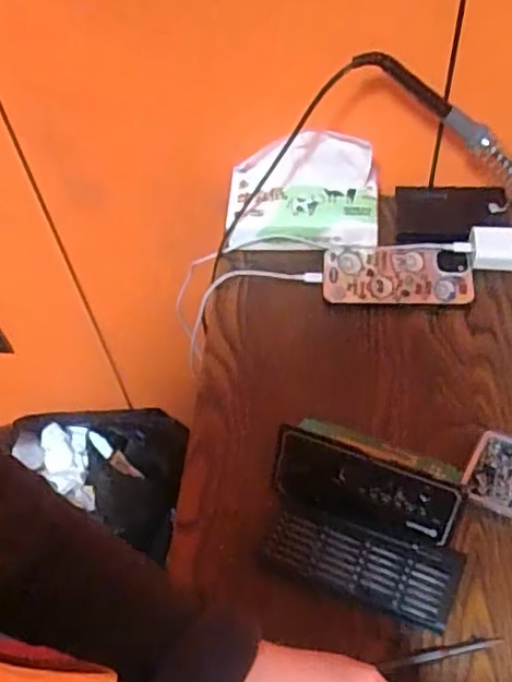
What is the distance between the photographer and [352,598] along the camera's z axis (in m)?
0.48

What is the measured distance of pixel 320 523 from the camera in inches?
20.25

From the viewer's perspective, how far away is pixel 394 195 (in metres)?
0.69

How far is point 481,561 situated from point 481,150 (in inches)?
13.60

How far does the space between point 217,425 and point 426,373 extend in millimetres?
188

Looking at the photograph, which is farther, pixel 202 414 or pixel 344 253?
pixel 344 253

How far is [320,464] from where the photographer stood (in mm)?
515

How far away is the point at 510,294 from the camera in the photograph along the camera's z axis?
0.63m

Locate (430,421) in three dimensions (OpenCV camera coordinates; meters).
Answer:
(0.150, 0.070, 0.578)

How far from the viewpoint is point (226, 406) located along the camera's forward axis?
604mm

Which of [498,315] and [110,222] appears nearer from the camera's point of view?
[498,315]

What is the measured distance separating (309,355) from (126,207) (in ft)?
1.46

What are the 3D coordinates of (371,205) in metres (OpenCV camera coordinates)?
(0.106, -0.120, 0.641)

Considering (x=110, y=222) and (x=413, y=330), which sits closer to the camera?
(x=413, y=330)

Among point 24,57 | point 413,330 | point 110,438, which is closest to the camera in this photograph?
point 413,330

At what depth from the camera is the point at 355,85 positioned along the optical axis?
58.8cm

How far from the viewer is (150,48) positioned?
728 millimetres

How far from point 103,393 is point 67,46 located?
1.708ft

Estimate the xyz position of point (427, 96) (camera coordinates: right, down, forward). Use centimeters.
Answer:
(14.3, -19.8, 59.1)

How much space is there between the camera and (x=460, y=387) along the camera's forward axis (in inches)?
23.14

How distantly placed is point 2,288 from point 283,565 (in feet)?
2.38

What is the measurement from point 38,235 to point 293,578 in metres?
0.69

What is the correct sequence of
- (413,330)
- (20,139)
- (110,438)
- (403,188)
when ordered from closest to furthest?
1. (413,330)
2. (403,188)
3. (20,139)
4. (110,438)
